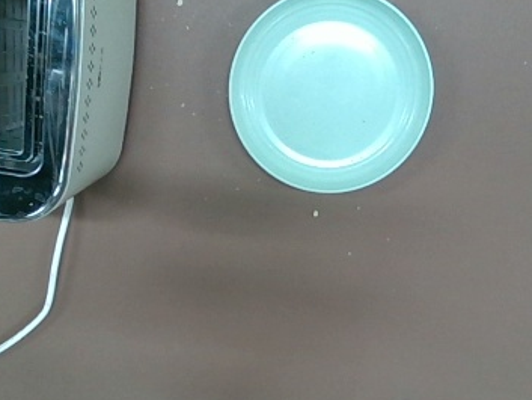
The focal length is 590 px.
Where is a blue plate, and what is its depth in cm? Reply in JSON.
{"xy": [332, 76], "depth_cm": 58.2}
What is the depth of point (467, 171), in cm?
61.2
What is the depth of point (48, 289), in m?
0.648
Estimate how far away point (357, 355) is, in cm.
66.8
